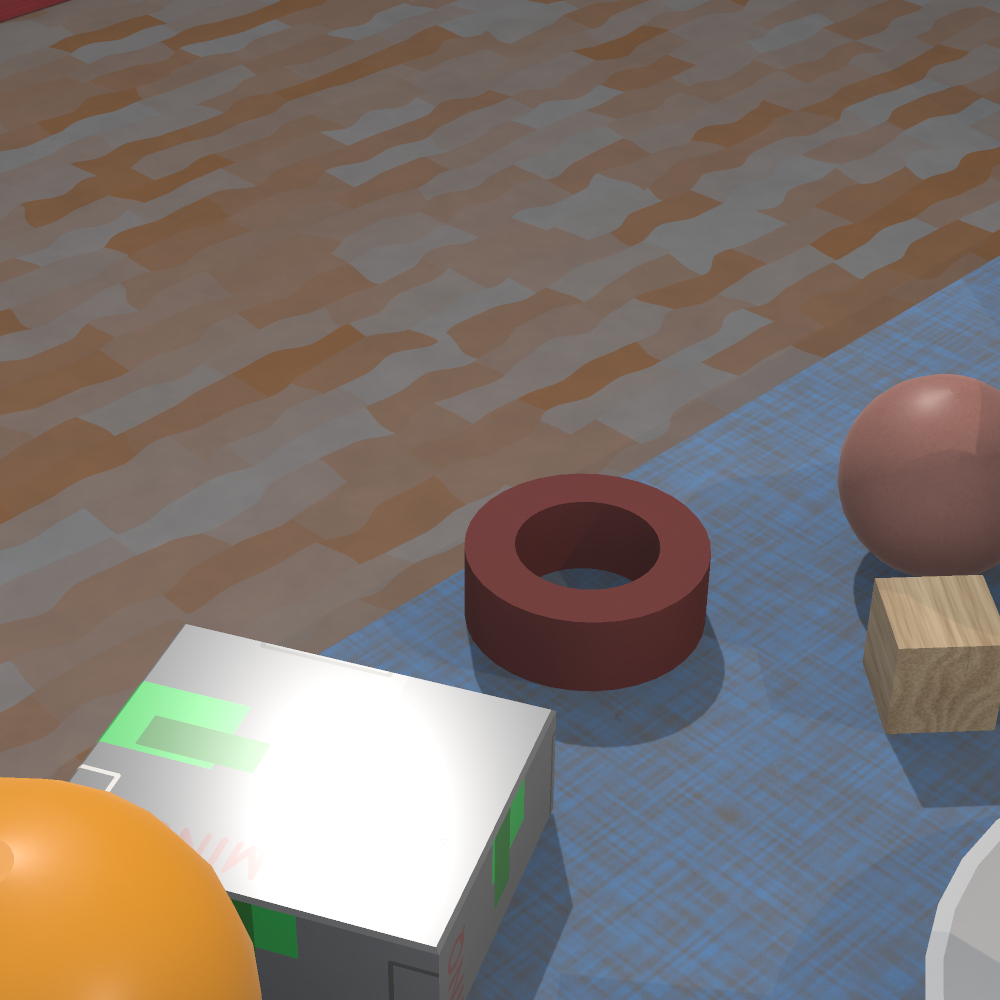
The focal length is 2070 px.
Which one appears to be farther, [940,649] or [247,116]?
[247,116]

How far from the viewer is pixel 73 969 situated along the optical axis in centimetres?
29.1

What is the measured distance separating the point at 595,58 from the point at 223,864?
2408 mm

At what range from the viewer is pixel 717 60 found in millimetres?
2678

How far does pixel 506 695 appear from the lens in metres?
0.44

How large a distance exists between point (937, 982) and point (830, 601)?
0.444 feet

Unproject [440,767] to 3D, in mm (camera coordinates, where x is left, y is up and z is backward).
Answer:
(11, -50, -384)

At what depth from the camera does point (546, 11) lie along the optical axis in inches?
110.34

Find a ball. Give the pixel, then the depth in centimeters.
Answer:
(926,476), 44.7 centimeters

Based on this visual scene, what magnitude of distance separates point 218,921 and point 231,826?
0.06 metres

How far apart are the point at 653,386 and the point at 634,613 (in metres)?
1.62

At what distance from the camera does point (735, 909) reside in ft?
1.29

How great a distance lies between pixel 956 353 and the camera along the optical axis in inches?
21.90

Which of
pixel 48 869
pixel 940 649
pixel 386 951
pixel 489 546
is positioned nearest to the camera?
pixel 48 869

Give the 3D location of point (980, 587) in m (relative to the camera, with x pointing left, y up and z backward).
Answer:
(-0.101, -0.018, -0.436)

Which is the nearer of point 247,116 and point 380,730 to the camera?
point 380,730

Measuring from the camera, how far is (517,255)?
225.5 cm

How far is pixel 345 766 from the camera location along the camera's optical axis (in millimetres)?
384
